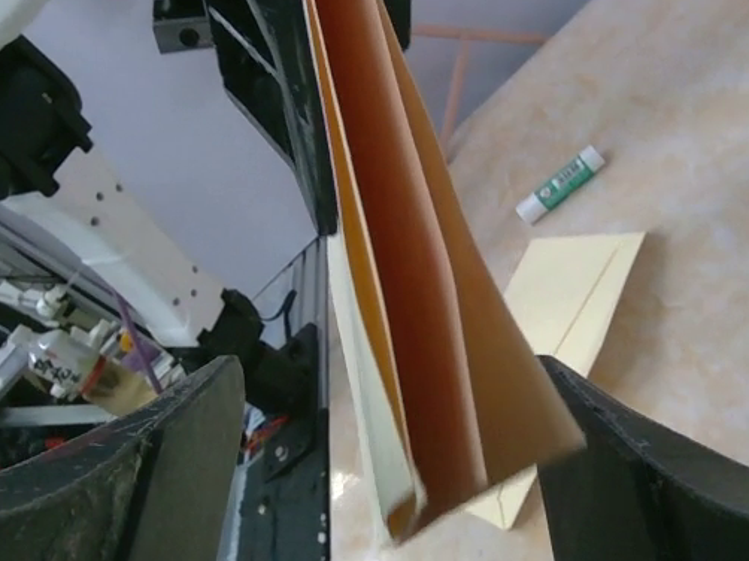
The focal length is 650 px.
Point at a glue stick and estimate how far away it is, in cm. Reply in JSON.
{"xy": [585, 164], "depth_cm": 52.3}
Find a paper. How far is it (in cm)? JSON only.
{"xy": [479, 418], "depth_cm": 6.4}
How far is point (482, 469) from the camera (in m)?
0.063
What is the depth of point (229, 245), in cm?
93.0
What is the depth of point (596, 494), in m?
0.103
